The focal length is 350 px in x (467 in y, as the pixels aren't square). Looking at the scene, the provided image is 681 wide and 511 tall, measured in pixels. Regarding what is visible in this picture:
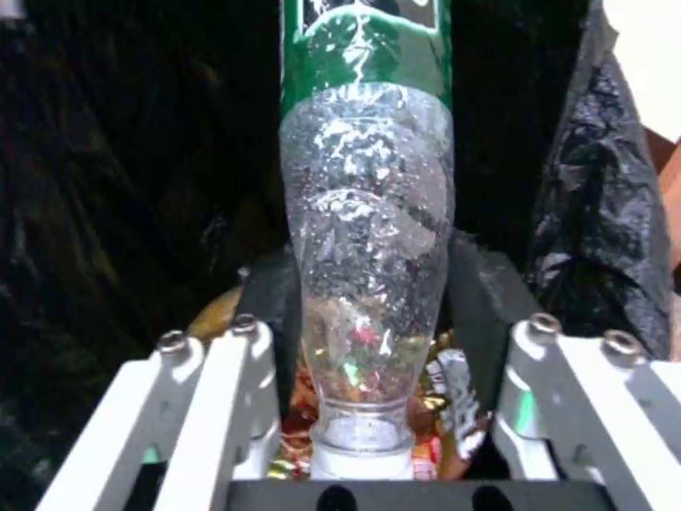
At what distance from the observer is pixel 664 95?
33.1 cm

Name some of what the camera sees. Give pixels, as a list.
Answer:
- green label (366, 65)

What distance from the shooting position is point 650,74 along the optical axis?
335 mm
